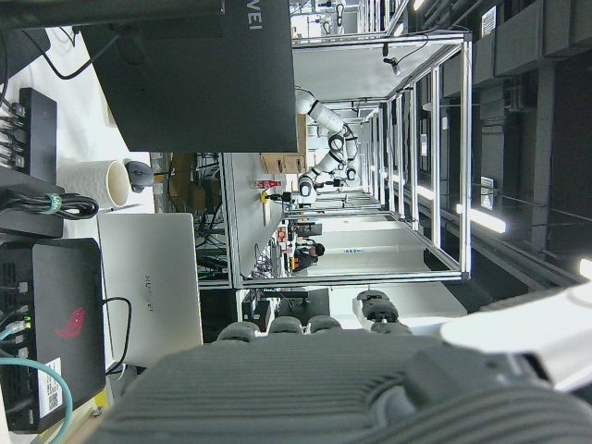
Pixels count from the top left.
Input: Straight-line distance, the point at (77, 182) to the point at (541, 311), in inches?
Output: 28.8 inches.
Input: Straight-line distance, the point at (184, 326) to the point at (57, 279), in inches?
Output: 11.0 inches.
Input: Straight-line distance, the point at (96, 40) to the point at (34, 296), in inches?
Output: 15.3 inches.
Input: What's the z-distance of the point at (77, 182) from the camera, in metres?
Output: 0.697 metres.
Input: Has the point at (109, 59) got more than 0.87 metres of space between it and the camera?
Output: No.
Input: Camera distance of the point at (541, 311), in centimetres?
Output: 10.1 centimetres.
